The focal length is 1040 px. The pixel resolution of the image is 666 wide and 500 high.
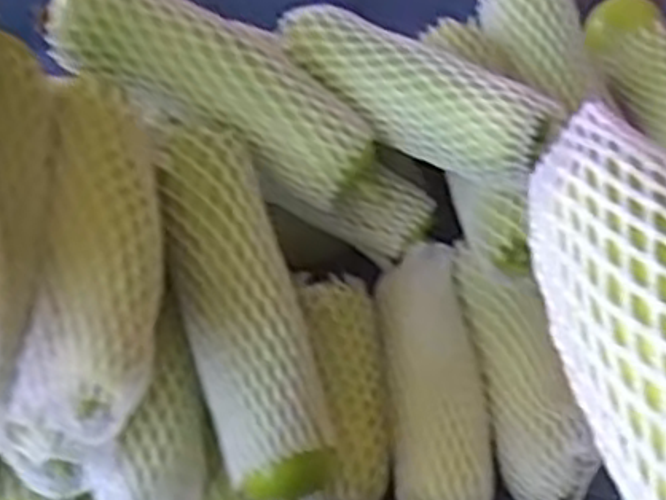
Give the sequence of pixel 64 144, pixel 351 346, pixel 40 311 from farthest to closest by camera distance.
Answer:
pixel 351 346
pixel 64 144
pixel 40 311

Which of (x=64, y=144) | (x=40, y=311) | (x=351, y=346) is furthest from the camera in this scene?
(x=351, y=346)

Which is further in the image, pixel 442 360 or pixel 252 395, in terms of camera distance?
pixel 442 360

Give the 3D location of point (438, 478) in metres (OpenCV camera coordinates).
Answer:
(0.070, 0.153, 0.688)

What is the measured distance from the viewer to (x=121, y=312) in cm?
61.6

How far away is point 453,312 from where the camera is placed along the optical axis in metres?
0.79

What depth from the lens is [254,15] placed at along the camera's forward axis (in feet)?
3.53

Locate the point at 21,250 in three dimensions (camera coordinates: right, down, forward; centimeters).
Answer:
(-17.7, 0.1, 62.4)

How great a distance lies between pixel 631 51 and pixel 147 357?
499mm

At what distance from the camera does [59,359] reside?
0.59m

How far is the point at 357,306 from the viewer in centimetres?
77.6

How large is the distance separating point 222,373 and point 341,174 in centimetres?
16.5

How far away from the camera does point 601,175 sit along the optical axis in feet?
1.19

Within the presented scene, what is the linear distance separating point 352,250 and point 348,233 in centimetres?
2.6

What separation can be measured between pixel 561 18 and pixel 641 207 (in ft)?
1.74

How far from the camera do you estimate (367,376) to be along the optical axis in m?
0.75

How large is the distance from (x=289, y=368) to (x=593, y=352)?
1.239 feet

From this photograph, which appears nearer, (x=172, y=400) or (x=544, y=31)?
(x=172, y=400)

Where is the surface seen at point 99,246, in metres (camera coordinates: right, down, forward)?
(-0.135, -0.002, 0.631)

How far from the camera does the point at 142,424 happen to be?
0.67 meters

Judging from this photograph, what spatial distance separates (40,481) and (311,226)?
0.29 metres

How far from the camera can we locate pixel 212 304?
2.242 feet

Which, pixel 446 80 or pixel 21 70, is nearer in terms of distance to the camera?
pixel 21 70
